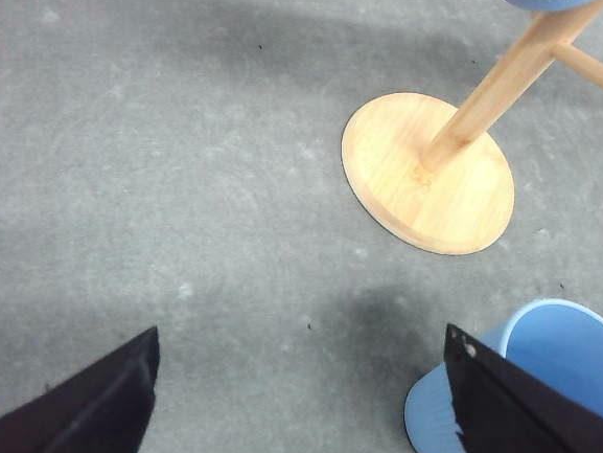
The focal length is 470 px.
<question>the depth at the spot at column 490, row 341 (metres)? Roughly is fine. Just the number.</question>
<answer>0.22</answer>
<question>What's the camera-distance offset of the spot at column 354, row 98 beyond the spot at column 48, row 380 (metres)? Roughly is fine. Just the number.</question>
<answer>0.17</answer>
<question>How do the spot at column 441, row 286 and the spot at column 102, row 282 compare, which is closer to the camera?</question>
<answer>spot at column 102, row 282</answer>
